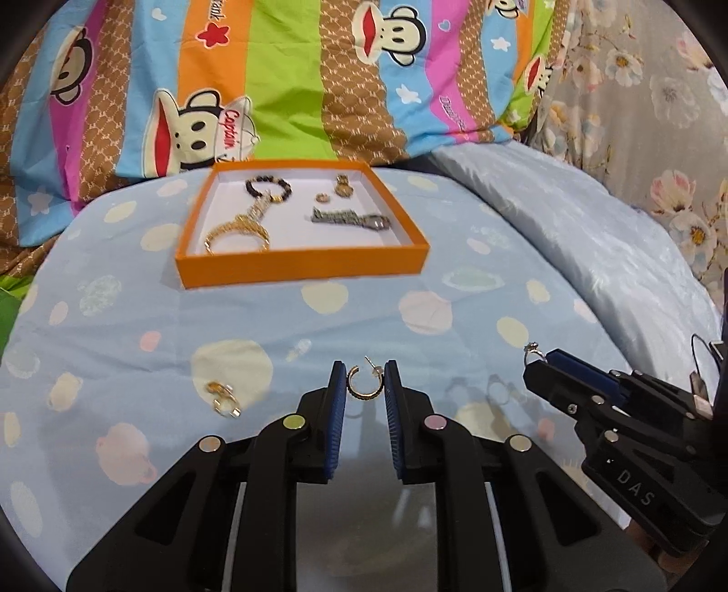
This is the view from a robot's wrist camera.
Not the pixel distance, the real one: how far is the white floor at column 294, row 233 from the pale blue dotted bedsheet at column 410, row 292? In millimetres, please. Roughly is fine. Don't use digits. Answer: one hundred twenty-five millimetres
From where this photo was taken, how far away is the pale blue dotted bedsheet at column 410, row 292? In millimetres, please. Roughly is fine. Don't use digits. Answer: two hundred thirty-four millimetres
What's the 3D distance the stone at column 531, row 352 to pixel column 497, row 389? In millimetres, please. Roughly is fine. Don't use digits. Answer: forty-eight millimetres
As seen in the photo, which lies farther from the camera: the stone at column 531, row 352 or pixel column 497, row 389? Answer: pixel column 497, row 389
